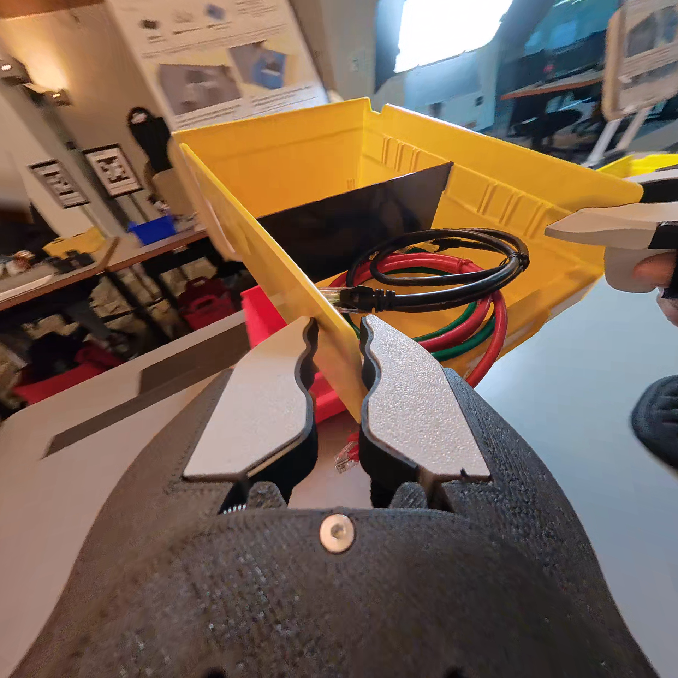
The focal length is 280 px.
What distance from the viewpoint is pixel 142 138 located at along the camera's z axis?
4.497 ft

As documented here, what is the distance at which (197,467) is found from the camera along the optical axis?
0.064m

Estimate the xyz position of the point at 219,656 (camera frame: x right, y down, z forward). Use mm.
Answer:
(-16, 42, 38)

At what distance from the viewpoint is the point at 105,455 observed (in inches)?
17.41

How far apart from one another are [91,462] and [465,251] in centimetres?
59.9

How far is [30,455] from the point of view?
48.1 cm

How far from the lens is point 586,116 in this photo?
3.084 m

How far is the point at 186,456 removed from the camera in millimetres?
67

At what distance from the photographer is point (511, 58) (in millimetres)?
4053

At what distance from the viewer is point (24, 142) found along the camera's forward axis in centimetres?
300.6

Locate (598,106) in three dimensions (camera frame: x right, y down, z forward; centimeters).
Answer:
(276.2, -247.3, 302.5)

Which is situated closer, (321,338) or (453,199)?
(321,338)

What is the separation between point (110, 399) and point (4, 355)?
3397 mm

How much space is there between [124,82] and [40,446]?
6985mm

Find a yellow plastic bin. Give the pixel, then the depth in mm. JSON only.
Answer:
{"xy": [293, 173], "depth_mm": 316}

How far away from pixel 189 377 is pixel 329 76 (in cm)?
505.7

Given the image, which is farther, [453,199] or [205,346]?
[205,346]
